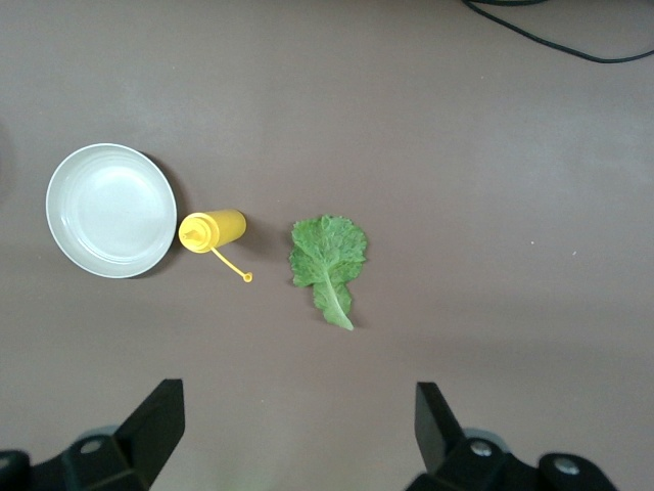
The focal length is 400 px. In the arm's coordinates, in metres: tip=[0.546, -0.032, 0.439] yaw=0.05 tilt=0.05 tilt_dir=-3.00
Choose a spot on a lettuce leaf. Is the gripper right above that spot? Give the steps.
Lettuce leaf: at (328, 258)
Where the gripper would land: (333, 253)
Offset right in the picture: about -0.007 m
Offset up in the picture: about -0.008 m
Picture right, in the arm's axes = (cos(yaw), sin(yaw)) = (cos(0.05), sin(0.05)) = (0.999, 0.050)
Picture up, in the arm's axes = (-sin(yaw), cos(yaw)) = (-0.050, 0.999)
Move = offset right * picture right + offset up * picture up = -0.007 * (0.999, 0.050) + (-0.008) * (-0.050, 0.999) = (-0.007, -0.008) m
New position = tip + move = (0.546, -0.032) + (-0.007, -0.008) = (0.539, -0.040) m
Length of the move = sqrt((-0.007)^2 + (-0.008)^2) = 0.011 m
Lined up (within 0.02 m)? 0.011 < 0.02, so yes
